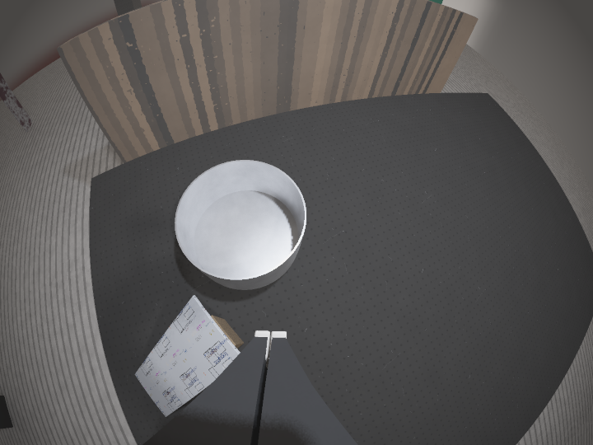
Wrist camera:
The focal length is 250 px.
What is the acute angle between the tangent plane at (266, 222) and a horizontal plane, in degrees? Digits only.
0

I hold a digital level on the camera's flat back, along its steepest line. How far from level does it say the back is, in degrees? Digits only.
26

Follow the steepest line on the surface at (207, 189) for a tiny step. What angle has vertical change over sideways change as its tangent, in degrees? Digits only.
89

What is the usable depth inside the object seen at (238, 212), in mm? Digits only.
84

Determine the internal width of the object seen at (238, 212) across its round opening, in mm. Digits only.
189

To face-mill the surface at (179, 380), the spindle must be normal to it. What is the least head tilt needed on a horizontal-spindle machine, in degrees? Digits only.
57

